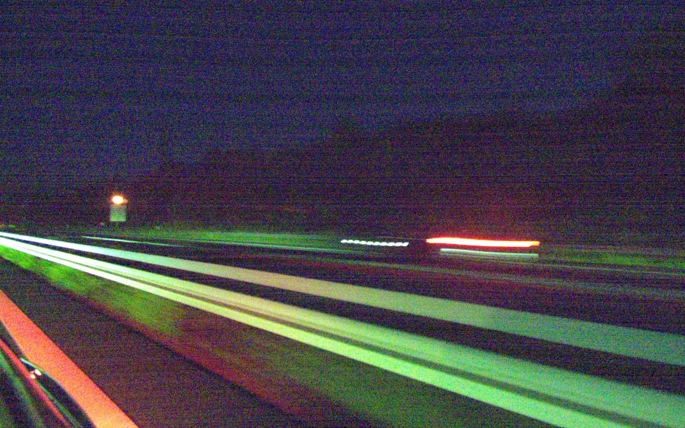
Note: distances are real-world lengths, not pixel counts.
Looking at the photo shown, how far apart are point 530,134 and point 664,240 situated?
11.3 metres

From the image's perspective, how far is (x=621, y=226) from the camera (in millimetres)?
20053

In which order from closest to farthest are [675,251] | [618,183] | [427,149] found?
[675,251] < [618,183] < [427,149]

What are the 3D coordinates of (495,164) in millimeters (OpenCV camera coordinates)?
(11181, -3311, 25138)

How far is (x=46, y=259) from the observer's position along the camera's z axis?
33.7 ft

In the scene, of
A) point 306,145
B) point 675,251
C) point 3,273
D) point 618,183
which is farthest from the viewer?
point 306,145

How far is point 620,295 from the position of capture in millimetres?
3918

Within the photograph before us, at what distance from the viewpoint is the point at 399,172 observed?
3209 cm

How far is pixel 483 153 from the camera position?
28413 mm

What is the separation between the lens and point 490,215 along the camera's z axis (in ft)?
83.0

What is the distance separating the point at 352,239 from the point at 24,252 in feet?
63.1

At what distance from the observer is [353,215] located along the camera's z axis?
34030 millimetres

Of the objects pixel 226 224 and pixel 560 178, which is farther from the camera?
pixel 226 224

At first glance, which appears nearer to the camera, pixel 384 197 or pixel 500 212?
pixel 500 212

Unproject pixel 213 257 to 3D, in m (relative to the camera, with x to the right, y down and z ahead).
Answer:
(-3.04, 1.07, 8.78)

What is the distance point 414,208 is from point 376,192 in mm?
3749

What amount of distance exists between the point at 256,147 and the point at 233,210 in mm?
10546

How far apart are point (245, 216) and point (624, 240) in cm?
3753

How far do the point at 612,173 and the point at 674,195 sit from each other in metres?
3.01

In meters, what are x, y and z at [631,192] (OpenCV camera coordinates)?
(16.23, -1.08, 19.62)

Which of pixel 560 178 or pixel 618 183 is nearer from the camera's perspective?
pixel 618 183

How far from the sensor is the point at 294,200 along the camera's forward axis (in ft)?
128

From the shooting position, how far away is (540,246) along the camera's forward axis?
388 inches
